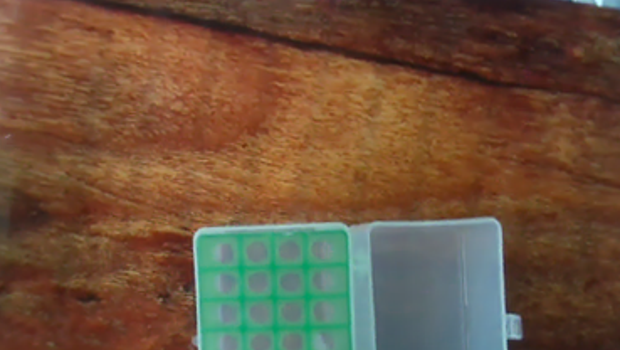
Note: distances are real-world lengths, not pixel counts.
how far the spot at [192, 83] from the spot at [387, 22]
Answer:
Approx. 140 mm
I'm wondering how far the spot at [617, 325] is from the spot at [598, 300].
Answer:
Approx. 22 mm
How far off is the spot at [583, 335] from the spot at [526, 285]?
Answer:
Approx. 53 mm
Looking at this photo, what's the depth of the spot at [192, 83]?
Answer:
Approx. 519 mm
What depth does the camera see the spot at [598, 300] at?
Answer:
Approx. 541 mm
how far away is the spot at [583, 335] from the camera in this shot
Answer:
Approx. 535 mm
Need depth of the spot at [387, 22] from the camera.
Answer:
Approx. 532 mm
